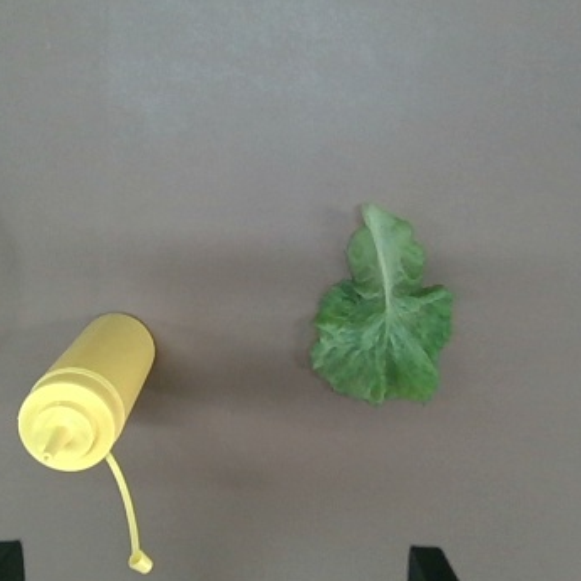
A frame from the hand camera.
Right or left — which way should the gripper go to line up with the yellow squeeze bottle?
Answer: left
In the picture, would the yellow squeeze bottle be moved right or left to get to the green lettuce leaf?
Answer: right
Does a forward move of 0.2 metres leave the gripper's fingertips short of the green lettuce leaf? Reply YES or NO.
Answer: YES
